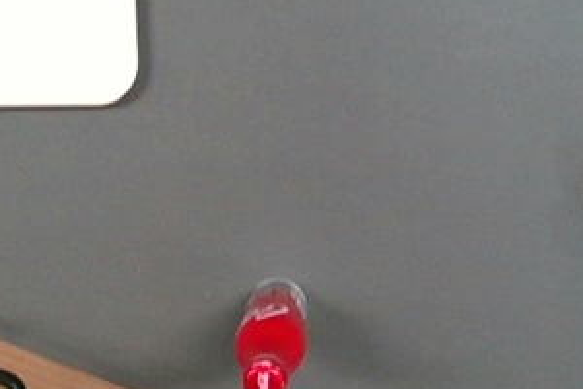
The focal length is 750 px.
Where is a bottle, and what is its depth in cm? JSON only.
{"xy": [271, 343], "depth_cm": 51.9}
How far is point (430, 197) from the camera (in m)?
0.638
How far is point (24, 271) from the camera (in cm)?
66.0
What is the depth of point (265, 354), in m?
0.495
